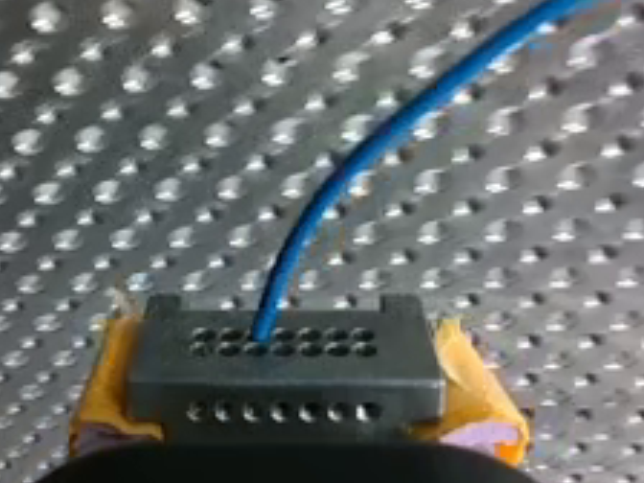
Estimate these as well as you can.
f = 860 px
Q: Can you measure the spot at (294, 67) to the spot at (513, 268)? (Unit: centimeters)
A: 9.8
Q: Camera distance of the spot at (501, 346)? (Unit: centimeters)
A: 30.4
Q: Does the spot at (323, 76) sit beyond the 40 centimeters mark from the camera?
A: no
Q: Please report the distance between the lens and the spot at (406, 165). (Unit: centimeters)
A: 25.5
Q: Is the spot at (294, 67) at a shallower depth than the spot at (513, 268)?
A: yes
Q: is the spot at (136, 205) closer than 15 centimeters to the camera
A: no
